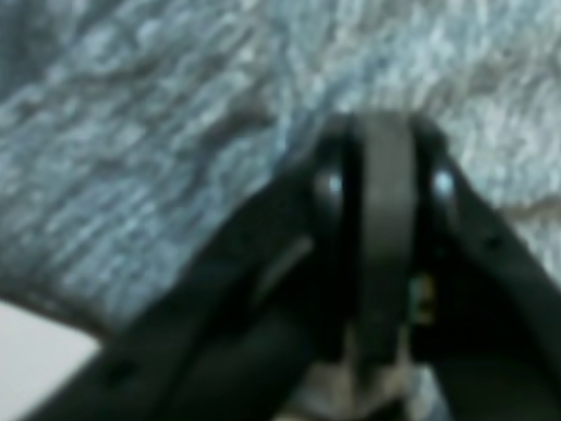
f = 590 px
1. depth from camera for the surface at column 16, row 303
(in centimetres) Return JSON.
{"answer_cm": 11.2}
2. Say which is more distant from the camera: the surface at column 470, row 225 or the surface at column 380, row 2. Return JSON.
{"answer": "surface at column 380, row 2"}
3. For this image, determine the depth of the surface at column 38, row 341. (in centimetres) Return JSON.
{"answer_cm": 11.1}
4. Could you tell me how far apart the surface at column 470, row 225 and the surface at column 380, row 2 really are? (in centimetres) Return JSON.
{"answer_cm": 5.1}
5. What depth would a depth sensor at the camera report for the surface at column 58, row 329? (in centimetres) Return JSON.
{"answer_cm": 11.1}
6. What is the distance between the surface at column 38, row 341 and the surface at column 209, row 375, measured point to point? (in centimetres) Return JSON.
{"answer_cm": 5.2}
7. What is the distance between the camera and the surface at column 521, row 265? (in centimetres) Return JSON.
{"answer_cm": 7.8}
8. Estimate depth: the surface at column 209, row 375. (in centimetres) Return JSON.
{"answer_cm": 7.1}
